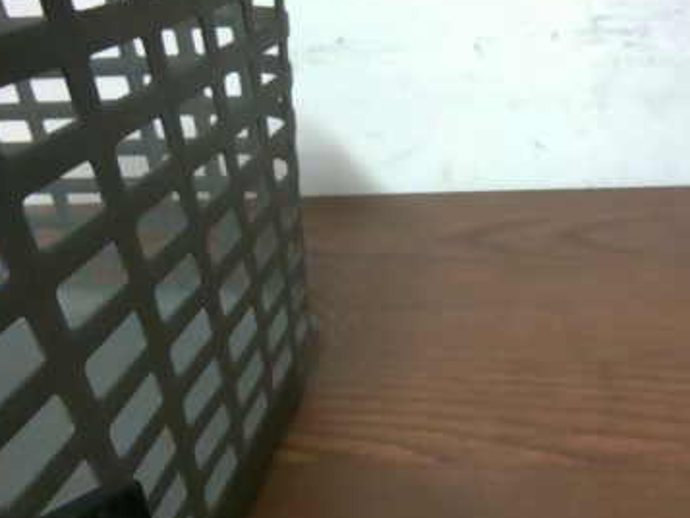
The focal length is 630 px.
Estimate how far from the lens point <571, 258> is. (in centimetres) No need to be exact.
about 47 cm
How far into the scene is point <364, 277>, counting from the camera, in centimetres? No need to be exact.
about 50 cm
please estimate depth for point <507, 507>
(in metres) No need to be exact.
about 0.28 m
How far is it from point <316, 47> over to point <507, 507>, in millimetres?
about 437 mm
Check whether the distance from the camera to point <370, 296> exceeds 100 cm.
nope
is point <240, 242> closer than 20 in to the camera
yep
